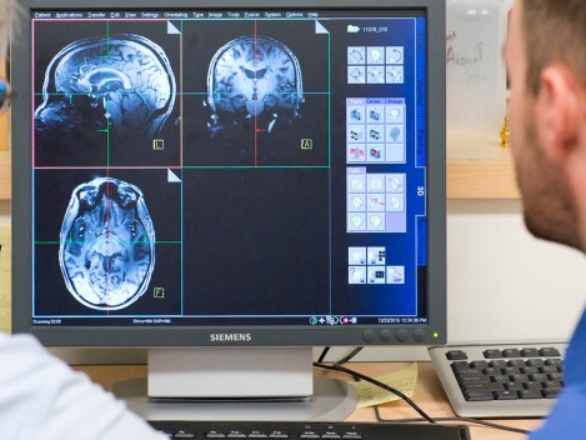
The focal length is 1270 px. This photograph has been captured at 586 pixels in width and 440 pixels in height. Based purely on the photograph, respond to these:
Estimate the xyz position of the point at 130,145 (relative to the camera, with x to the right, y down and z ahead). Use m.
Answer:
(-0.20, -0.09, 1.59)

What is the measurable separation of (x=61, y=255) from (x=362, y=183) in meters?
0.39

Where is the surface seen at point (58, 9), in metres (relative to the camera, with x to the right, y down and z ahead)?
(-0.29, -0.26, 1.58)

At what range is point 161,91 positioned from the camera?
1.58 metres

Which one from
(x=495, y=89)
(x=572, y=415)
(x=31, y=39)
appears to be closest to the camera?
(x=572, y=415)

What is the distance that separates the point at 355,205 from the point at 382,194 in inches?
1.5

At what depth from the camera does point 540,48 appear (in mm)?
1098

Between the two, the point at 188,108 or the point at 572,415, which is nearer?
the point at 572,415

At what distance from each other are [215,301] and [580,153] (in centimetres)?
64

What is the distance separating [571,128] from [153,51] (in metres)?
0.66

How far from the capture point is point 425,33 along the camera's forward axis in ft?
5.21

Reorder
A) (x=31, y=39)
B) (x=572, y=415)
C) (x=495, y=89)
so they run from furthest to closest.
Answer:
(x=495, y=89) > (x=31, y=39) > (x=572, y=415)

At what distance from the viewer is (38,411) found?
3.10 ft

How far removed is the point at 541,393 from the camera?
1.65 metres

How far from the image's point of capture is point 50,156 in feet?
5.22

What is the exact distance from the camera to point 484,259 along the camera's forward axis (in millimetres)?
1856

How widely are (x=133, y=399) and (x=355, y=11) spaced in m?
0.58

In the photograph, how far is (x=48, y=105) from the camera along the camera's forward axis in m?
1.59

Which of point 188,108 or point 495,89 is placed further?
point 495,89

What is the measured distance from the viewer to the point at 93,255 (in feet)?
5.25

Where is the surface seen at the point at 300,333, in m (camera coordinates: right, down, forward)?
(0.01, 0.14, 1.61)

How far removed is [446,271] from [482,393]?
6.4 inches
